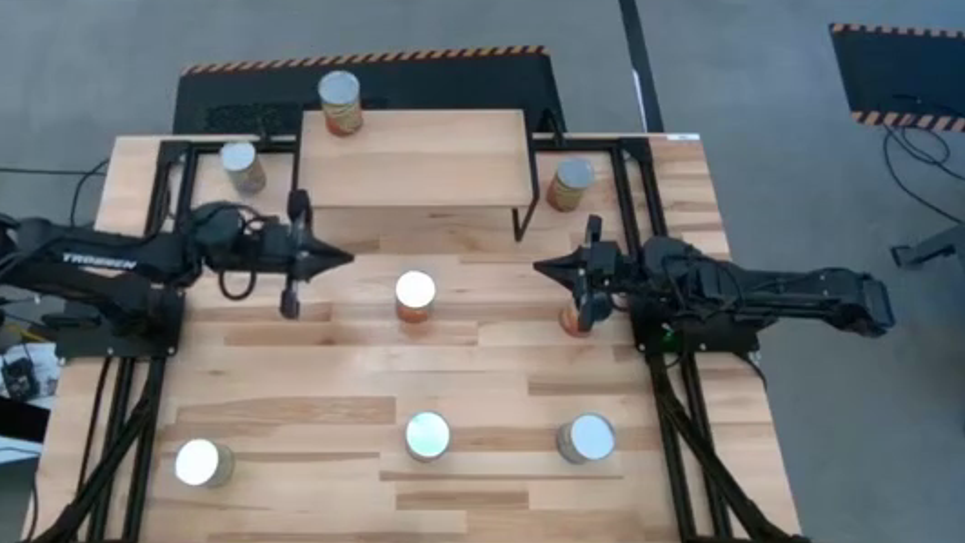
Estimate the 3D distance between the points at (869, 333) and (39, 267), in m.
1.186
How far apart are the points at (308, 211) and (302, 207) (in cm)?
5.7
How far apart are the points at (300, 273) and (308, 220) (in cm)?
10.4
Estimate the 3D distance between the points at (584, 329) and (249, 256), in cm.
50.7
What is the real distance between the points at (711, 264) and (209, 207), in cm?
72.3
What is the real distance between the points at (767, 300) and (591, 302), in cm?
25.8
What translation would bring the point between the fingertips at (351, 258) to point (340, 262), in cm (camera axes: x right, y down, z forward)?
-1.5, 0.5, -0.9
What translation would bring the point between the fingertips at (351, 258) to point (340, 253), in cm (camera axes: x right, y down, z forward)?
-1.5, -0.8, -0.6
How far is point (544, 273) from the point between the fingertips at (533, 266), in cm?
2.2
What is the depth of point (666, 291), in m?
0.858
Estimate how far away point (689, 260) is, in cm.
78.9
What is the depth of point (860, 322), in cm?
83.1
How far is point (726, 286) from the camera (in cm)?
84.0
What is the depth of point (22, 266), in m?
0.707
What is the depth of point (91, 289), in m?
0.841
